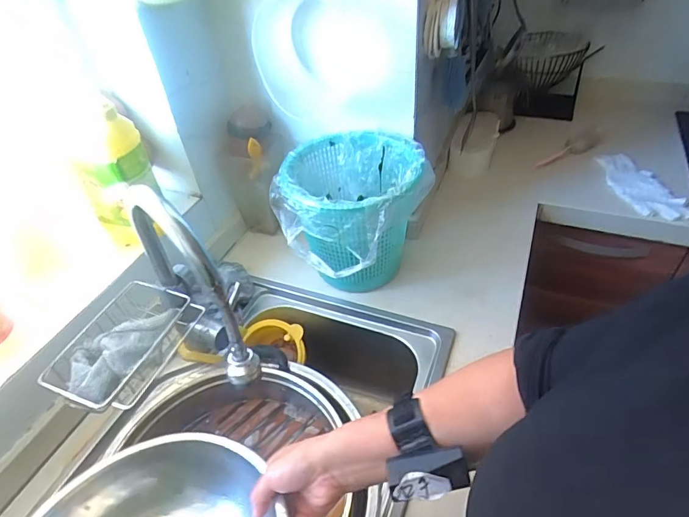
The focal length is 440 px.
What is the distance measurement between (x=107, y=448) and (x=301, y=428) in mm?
284

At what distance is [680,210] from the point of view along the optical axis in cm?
88.1

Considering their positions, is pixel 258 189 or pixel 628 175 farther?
pixel 628 175

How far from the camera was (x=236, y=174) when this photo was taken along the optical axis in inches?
33.82

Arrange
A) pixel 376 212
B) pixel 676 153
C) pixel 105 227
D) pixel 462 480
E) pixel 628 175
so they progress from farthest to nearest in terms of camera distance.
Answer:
pixel 676 153, pixel 628 175, pixel 105 227, pixel 376 212, pixel 462 480

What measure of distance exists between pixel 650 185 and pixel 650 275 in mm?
220

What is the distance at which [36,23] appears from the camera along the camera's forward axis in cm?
66.9

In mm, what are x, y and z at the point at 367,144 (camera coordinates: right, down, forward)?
(42, -205, 783)

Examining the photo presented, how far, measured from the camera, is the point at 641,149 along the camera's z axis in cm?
129.4

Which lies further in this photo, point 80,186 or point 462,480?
point 80,186

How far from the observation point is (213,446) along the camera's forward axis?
1.661 ft

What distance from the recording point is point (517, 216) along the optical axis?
96.6 centimetres

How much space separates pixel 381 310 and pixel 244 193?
1.226ft

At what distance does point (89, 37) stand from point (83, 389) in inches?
20.65

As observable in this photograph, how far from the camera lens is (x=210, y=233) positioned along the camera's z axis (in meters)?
0.885

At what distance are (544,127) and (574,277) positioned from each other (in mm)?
468

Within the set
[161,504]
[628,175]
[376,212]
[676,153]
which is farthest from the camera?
[676,153]

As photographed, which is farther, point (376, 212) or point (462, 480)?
point (376, 212)

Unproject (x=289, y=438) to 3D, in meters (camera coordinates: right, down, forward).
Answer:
(-0.088, 0.292, 0.705)

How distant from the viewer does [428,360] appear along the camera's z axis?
69.9 cm

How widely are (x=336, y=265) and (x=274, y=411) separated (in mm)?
263

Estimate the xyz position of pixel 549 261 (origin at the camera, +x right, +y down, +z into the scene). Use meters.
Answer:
(0.515, 0.007, 1.094)

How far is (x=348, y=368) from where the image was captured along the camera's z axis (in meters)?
0.852
